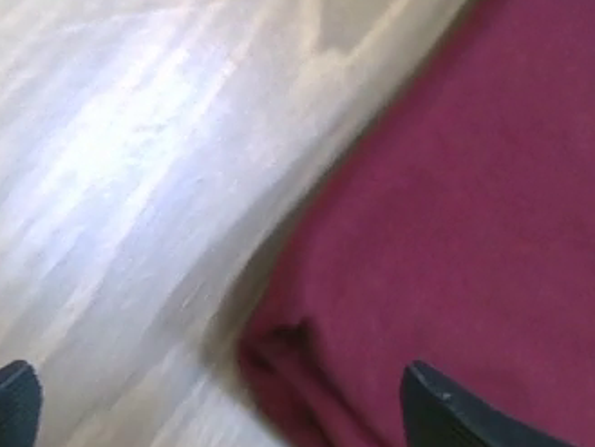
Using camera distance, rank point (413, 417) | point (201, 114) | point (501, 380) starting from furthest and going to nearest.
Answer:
point (501, 380) > point (201, 114) > point (413, 417)

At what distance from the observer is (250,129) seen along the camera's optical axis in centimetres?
23.0

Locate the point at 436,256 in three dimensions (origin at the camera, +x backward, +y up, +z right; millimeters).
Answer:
(-252, -12, 48)

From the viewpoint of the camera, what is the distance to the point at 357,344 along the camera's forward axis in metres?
0.225

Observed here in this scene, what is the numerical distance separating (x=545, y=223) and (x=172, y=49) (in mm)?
155

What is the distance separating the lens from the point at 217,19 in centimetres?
23.3

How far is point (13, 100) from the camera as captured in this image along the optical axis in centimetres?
19.4

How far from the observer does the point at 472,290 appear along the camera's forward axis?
0.843 ft

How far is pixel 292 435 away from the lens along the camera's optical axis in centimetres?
21.0

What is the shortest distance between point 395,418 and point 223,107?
112mm

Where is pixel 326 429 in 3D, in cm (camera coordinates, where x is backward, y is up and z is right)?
(-21.2, -6.3, 0.9)

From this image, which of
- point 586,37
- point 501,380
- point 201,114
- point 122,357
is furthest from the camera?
point 586,37

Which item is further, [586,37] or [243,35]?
[586,37]

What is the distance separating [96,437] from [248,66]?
12.6cm

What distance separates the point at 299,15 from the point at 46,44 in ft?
0.291

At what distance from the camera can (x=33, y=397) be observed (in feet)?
0.470

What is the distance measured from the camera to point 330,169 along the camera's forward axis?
242 millimetres

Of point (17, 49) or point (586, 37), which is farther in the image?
point (586, 37)

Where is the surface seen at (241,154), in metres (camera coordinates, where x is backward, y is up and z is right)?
(-0.226, 0.021, -0.018)

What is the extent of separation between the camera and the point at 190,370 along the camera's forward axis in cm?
20.2

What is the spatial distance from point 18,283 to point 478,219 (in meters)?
0.163

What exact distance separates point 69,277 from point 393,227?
0.360 ft

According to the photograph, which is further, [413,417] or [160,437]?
[160,437]
